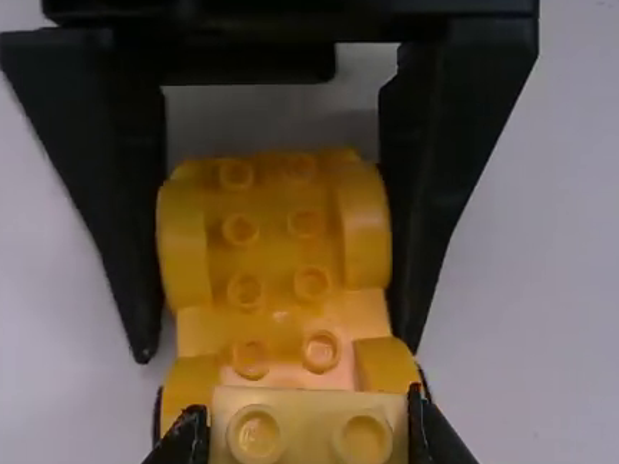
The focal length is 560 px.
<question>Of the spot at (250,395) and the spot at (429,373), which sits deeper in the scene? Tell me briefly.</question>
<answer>the spot at (429,373)</answer>
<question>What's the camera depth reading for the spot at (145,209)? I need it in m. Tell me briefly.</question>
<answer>Estimated at 0.130 m.</answer>
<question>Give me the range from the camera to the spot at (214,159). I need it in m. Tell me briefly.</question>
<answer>It's 0.140 m away.</answer>
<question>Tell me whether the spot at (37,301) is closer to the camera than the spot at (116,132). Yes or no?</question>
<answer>No.</answer>
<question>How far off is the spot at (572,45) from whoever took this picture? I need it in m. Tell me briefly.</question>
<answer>I'd estimate 0.203 m.</answer>
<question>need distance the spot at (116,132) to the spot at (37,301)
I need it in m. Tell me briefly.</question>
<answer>Best guess: 0.068 m.</answer>
